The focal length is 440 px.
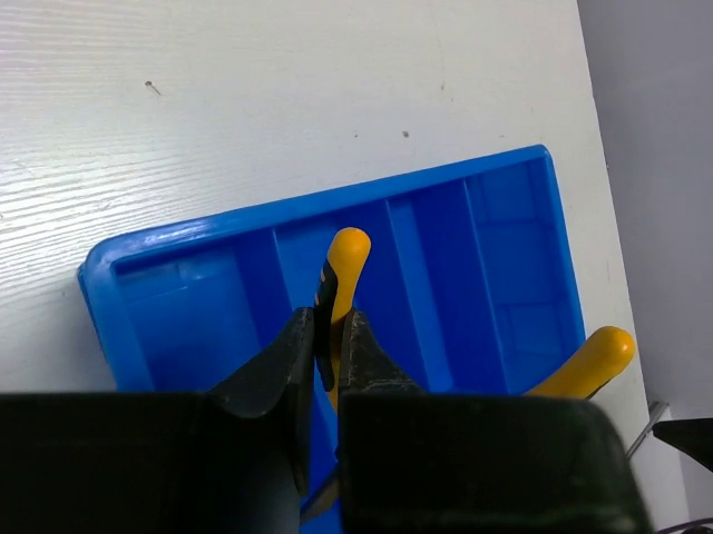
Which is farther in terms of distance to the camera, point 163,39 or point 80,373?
point 163,39

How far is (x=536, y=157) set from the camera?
0.344 meters

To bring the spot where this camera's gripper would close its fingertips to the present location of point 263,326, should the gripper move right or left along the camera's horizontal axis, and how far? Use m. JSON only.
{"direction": "left", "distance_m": 0.047}

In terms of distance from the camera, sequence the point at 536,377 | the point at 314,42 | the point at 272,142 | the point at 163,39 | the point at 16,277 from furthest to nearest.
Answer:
the point at 536,377, the point at 314,42, the point at 272,142, the point at 163,39, the point at 16,277

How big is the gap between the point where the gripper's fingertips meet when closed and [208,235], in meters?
0.069

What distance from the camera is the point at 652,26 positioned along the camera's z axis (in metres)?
0.577

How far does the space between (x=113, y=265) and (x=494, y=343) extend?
0.921 feet

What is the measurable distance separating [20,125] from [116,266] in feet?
0.373

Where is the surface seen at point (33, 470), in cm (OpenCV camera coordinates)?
(-2.2, 1.4, 3.0)

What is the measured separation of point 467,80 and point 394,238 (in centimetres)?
23.8

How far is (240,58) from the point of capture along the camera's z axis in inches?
11.20

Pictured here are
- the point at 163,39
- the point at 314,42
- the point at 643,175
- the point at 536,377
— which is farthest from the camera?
the point at 643,175

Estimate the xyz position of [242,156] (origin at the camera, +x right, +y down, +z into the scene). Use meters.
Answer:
(-0.068, -0.074, 0.283)

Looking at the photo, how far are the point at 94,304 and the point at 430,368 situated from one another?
0.281m

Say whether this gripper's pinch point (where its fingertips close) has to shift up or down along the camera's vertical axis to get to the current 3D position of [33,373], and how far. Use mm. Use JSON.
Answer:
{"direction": "down", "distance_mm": 34}

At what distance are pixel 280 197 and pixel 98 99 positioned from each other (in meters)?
0.117

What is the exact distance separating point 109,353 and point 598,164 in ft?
2.098

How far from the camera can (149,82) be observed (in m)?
0.250

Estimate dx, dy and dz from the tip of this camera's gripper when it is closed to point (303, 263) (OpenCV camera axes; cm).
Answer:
(-2.5, -2.2, 15.3)

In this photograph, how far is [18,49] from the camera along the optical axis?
214 millimetres

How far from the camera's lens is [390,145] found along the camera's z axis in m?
0.362

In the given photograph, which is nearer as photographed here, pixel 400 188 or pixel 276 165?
pixel 400 188

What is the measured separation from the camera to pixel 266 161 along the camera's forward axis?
0.293m

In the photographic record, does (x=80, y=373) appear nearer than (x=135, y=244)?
No

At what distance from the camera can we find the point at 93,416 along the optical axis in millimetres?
32

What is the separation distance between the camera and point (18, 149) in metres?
0.212

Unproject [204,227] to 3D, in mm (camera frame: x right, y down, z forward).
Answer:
(-59, -18, 180)
